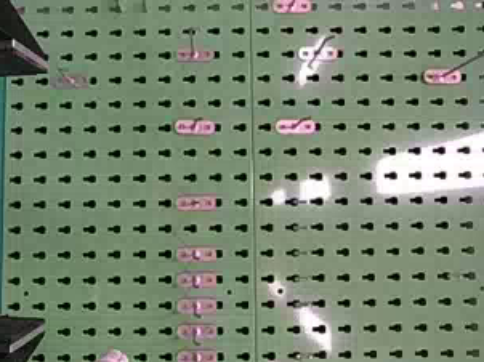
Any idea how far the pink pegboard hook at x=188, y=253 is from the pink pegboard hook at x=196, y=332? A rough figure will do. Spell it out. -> Fifteen centimetres.
